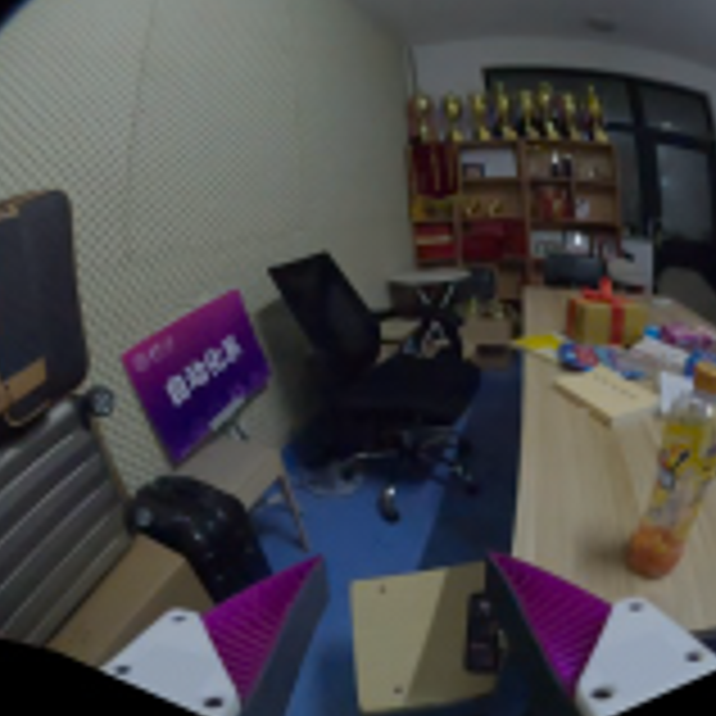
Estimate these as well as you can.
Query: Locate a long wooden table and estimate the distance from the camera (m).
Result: x=582, y=482, 0.45 m
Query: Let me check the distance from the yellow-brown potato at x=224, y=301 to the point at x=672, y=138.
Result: Not in this picture.
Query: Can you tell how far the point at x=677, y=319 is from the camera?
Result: About 1.12 m.
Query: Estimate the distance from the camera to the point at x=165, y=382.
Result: About 1.19 m.
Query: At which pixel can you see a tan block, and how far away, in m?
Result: x=419, y=636, 0.54 m
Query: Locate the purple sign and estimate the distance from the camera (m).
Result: x=206, y=364, 1.35 m
